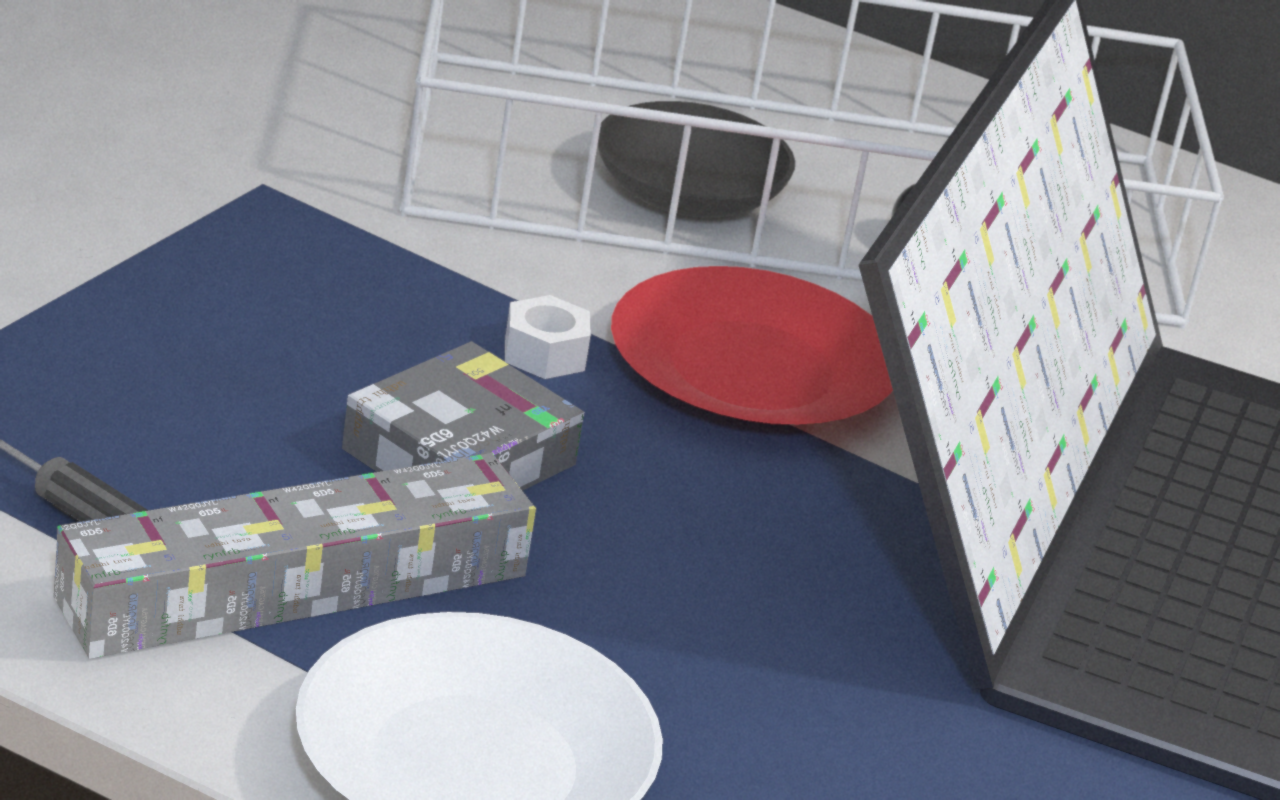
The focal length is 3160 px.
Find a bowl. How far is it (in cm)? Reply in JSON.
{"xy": [710, 163], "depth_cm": 170.3}
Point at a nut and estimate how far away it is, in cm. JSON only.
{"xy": [547, 336], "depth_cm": 149.6}
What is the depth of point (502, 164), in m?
1.597
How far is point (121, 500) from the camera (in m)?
1.336
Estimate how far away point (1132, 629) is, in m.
1.378
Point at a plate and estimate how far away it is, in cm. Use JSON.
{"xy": [475, 714], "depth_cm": 127.5}
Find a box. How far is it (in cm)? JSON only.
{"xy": [290, 553], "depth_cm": 129.4}
